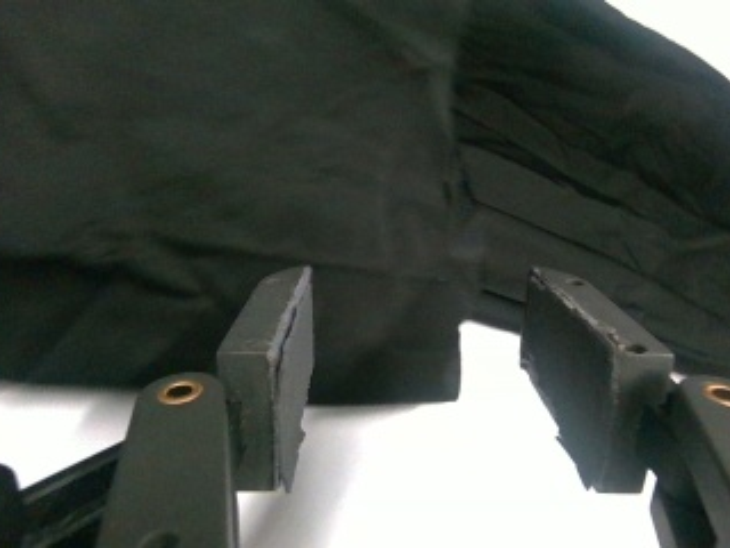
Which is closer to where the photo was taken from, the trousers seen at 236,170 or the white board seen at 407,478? the white board
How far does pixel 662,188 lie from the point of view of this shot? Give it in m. 0.207 m
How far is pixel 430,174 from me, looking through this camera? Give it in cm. 17.0 cm
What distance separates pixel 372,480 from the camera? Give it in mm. 124 mm
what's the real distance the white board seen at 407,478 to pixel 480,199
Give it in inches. 3.8 in
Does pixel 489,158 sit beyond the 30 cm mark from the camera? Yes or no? no
